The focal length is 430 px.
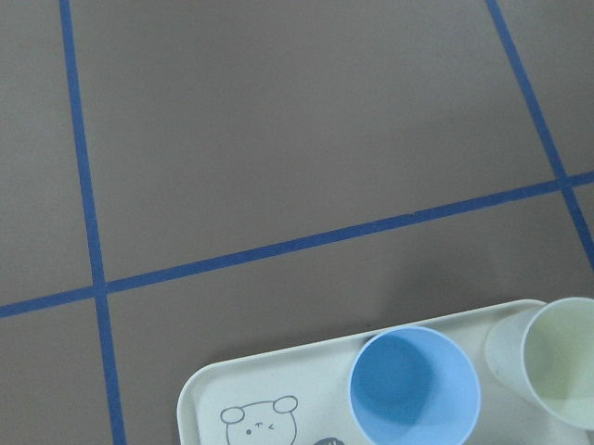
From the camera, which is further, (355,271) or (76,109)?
(76,109)

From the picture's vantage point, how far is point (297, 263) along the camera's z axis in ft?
1.170

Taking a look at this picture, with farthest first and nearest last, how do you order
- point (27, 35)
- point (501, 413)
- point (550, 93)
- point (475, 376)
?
point (27, 35) → point (550, 93) → point (501, 413) → point (475, 376)

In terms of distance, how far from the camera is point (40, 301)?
35.6cm

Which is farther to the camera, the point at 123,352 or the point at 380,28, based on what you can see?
the point at 380,28

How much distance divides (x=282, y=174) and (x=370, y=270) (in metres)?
0.111

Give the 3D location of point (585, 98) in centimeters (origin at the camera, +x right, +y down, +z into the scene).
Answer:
(25.6, -11.2, 38.2)

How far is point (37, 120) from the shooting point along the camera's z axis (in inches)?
15.44

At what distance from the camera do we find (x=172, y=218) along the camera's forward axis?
368 millimetres

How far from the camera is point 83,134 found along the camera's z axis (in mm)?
387

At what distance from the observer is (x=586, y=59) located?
15.36 inches

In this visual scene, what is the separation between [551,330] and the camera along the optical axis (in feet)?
1.031

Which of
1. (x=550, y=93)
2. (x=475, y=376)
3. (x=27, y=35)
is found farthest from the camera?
(x=27, y=35)

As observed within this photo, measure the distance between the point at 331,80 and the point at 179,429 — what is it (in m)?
0.316

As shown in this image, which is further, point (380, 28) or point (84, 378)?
point (380, 28)

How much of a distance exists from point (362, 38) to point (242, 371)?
1.027ft

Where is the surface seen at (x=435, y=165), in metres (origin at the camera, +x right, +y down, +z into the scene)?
(0.119, -0.051, 0.372)

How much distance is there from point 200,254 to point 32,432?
187 millimetres

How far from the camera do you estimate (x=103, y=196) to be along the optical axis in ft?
1.229

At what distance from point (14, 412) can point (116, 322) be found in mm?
103

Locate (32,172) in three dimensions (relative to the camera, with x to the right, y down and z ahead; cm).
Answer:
(-23.4, -4.6, 38.1)

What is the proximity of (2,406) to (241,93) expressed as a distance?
325 mm

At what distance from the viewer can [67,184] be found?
378 mm
